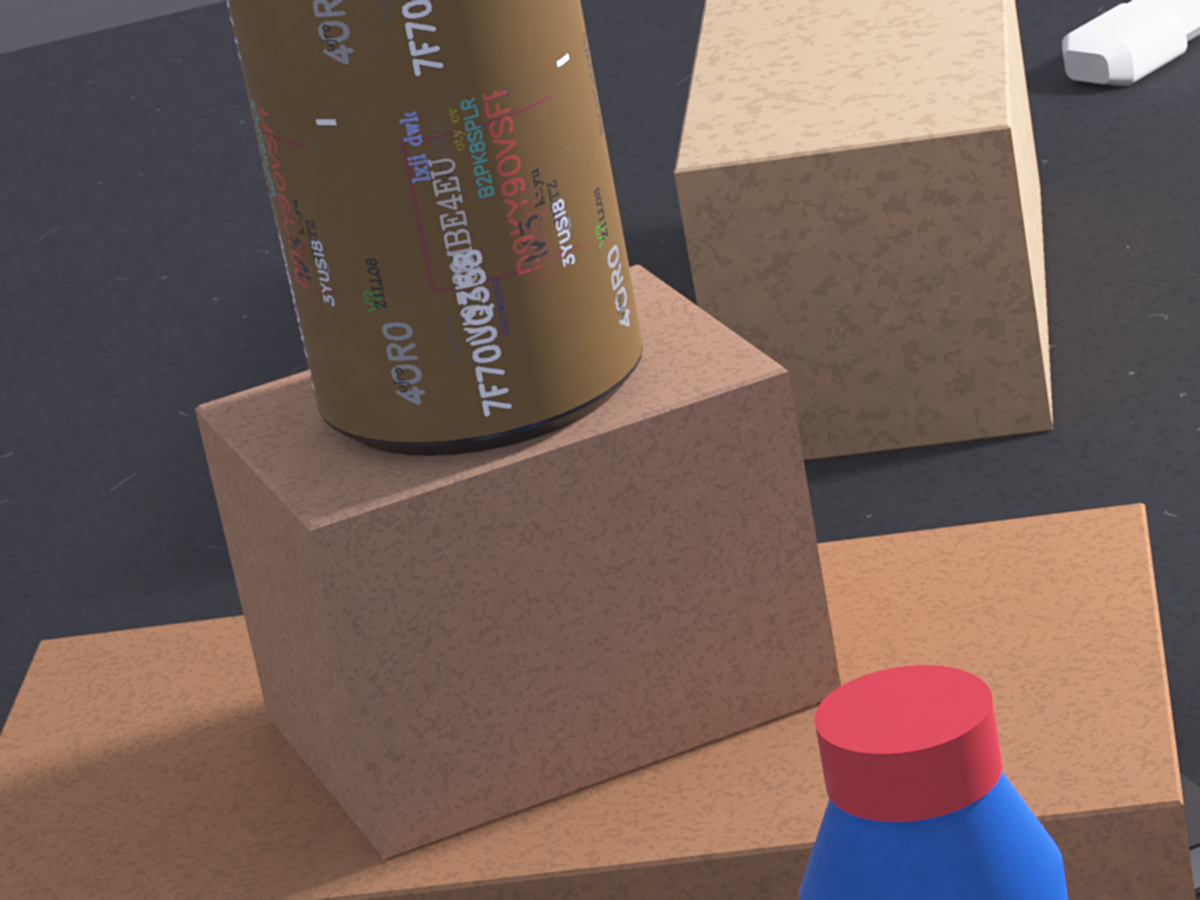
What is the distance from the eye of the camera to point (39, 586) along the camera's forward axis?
102.2 cm

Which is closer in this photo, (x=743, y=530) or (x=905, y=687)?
(x=905, y=687)

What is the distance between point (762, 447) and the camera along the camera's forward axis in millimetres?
769

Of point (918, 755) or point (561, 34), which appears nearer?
point (918, 755)

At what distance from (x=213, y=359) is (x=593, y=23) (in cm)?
28.0

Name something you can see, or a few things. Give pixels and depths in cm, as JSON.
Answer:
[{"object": "box", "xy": [528, 585], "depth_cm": 75.9}]

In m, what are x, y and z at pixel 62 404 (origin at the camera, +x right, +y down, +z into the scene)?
(-0.156, -0.013, 1.134)

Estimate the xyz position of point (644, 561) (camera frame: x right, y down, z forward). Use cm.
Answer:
(0.9, 2.2, 76.7)

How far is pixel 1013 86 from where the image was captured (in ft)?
3.362

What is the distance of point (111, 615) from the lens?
0.998m

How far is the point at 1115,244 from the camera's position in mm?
1106

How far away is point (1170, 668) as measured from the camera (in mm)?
876

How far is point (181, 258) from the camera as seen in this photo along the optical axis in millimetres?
1228

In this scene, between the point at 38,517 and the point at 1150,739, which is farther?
the point at 38,517

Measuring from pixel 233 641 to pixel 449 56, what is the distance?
0.644 ft

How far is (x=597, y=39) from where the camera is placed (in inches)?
53.33

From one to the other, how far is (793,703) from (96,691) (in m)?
0.164

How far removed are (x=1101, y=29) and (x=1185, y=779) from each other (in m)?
0.465
